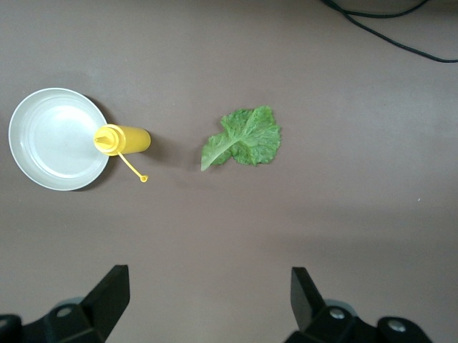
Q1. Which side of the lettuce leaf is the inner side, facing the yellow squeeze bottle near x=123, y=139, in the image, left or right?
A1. Left.

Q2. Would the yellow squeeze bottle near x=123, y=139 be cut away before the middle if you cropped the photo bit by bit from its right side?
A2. No.

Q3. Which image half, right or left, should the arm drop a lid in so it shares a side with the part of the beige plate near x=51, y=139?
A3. Left.

